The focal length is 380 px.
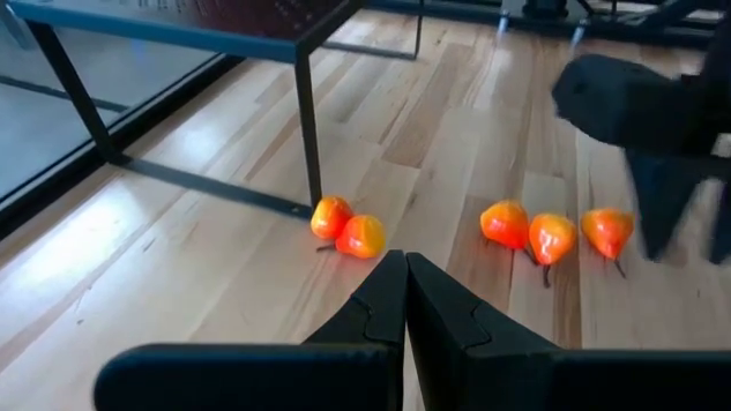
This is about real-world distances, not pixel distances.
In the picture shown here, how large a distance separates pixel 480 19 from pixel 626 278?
48.0 centimetres

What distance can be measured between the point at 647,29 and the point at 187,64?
2.041 ft

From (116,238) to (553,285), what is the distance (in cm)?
31.7

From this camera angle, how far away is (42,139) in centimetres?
172.9

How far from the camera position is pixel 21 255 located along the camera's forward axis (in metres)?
0.269

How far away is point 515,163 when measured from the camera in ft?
1.119

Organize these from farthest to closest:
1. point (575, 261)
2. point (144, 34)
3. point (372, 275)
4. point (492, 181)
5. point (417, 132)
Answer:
point (417, 132) → point (492, 181) → point (575, 261) → point (144, 34) → point (372, 275)

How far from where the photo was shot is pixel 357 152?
0.352m

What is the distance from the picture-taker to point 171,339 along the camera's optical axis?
224 millimetres

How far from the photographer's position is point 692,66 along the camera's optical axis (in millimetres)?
477

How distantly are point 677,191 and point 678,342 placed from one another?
95mm

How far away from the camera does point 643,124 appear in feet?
0.547

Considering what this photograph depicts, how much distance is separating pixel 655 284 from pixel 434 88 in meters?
0.294

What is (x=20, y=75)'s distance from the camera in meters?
2.175

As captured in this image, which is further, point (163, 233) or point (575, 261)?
point (163, 233)

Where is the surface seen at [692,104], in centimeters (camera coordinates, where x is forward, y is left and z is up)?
(16.6, -14.8, 4.6)

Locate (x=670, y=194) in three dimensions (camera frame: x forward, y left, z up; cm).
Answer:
(20.0, -16.6, 0.6)

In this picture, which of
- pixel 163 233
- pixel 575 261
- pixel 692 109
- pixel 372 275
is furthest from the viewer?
pixel 163 233

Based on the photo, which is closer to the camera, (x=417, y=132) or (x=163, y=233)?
(x=163, y=233)

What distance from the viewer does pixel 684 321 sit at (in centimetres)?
22.9

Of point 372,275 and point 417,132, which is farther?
point 417,132

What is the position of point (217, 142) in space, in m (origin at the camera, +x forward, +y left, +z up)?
(0.365, 0.144, 0.061)

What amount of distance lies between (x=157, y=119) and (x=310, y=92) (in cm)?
24.2
